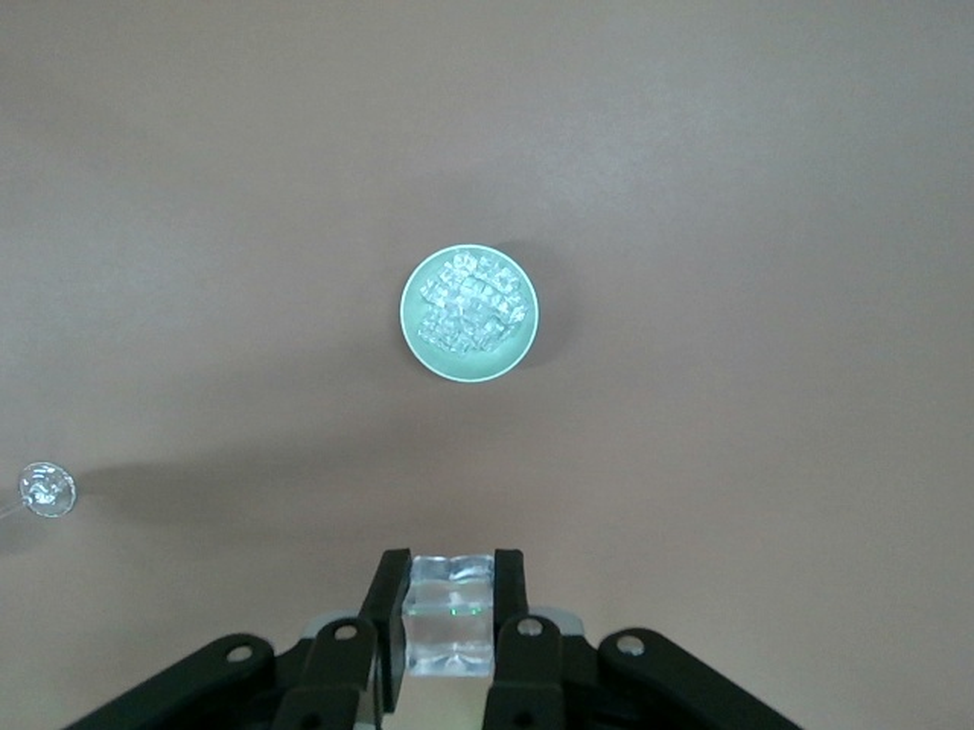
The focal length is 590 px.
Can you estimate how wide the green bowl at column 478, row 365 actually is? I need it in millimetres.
136 mm
